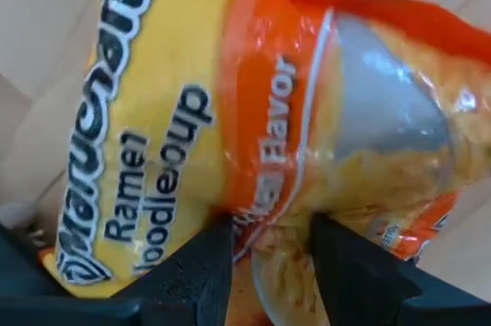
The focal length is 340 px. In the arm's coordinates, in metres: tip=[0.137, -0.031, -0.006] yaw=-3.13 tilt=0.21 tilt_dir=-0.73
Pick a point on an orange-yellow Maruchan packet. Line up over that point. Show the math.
Orange-yellow Maruchan packet: pixel (216, 111)
Spot straight below the gripper: (271, 227)
Error right in the picture ≈ -0.012 m
Error up in the picture ≈ 0.037 m
Picture right, in the arm's axes = (cos(yaw), sin(yaw)) = (cos(-3.13), sin(-3.13)) = (-1.000, -0.012)
Picture up, in the arm's axes = (-sin(yaw), cos(yaw)) = (0.012, -1.000)
Move = error right * picture right + error up * picture up = -0.012 * (-1.000, -0.012) + 0.037 * (0.012, -1.000) = (0.012, -0.037) m
New position = tip + move = (0.137, -0.031) + (0.012, -0.037) = (0.149, -0.068) m
Distance to move = sqrt(0.012^2 + (-0.037)^2) = 0.039 m
Lined up to begin with (within 0.02 m)? 0.039 >= 0.02, so no
